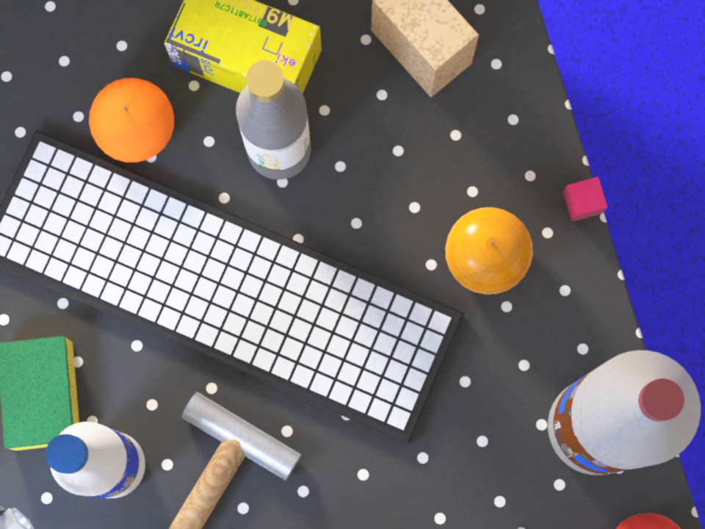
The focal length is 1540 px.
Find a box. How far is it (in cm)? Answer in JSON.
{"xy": [241, 41], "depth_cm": 139.2}
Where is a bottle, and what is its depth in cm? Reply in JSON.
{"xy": [273, 122], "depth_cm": 128.2}
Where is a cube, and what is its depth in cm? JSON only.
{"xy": [584, 199], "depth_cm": 141.1}
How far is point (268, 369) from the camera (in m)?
1.40
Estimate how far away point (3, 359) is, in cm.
137.8
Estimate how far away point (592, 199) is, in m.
1.41
